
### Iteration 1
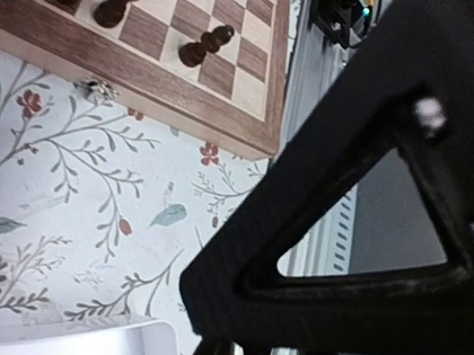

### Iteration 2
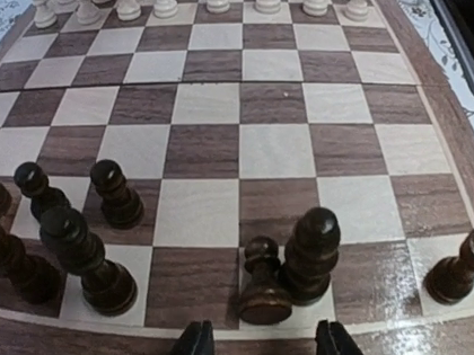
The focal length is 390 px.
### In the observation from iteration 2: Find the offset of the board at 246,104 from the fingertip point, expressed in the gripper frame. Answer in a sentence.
The TCP reaches the board at 246,104 after a tool-frame translation of 0.9 centimeters left, 2.7 centimeters up and 10.5 centimeters forward.

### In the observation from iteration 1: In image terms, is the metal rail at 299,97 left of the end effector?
nope

